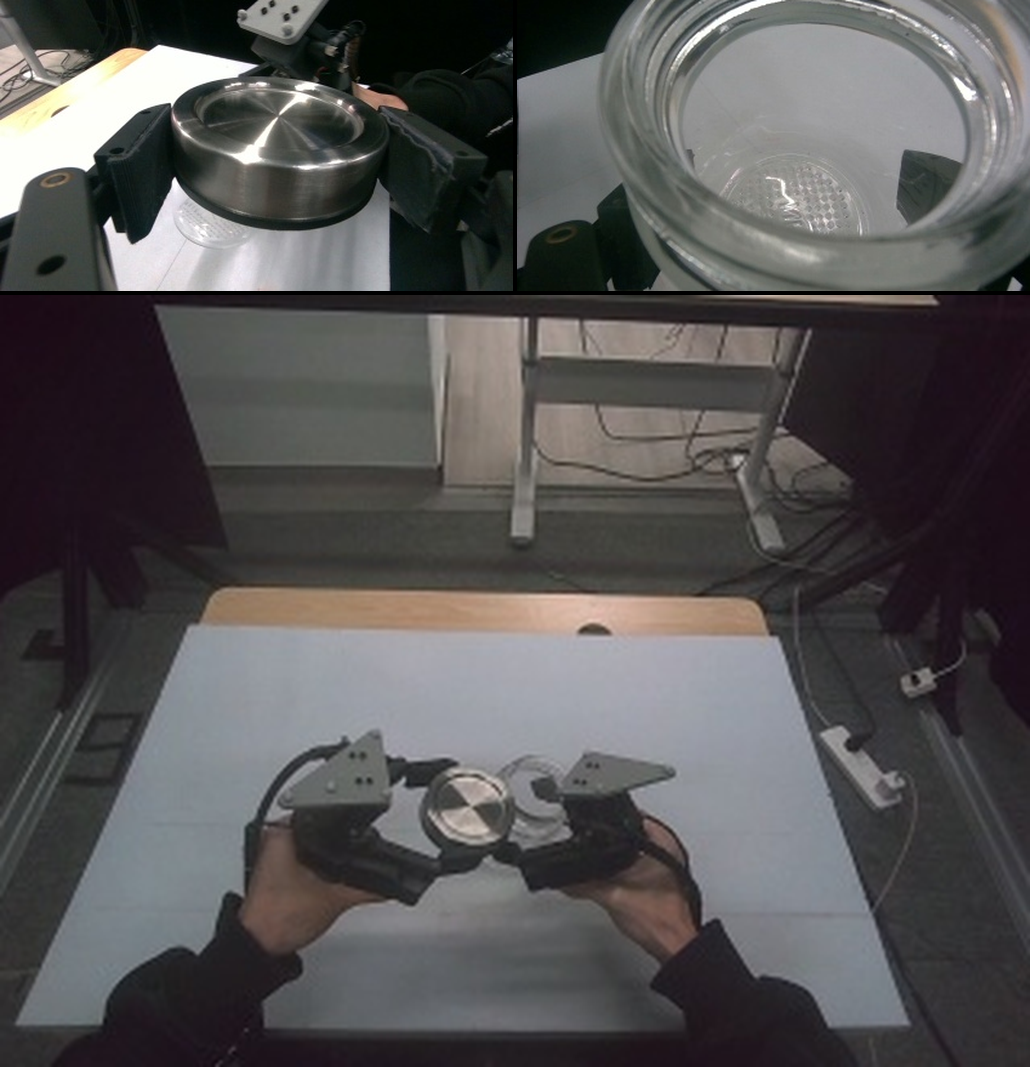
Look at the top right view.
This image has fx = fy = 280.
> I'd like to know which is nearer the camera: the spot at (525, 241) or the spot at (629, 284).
spot at (629, 284)
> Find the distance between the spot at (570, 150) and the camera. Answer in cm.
27.6
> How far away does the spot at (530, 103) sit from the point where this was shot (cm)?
33.9
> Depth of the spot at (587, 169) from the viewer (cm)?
25.6
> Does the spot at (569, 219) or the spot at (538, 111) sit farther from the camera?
spot at (538, 111)
